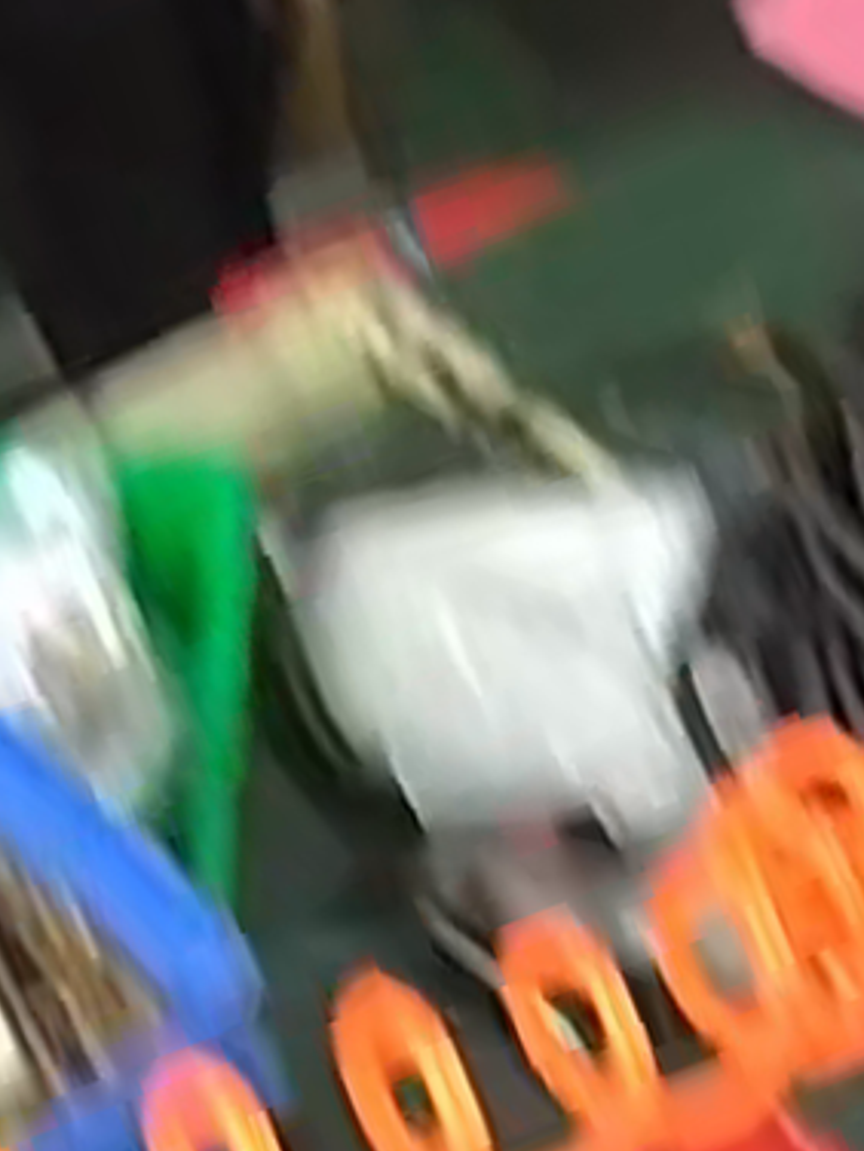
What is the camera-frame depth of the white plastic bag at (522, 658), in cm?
85.8
